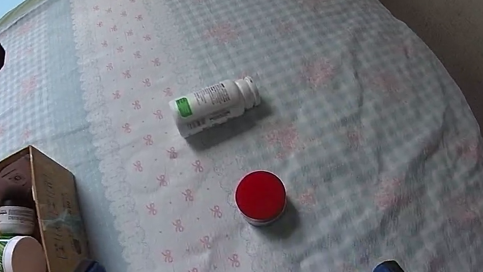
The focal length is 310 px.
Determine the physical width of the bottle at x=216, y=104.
About 4.6 cm.
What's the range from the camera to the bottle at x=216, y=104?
Estimated at 35.7 cm.
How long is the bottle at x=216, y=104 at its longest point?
Best guess, 10.5 cm.
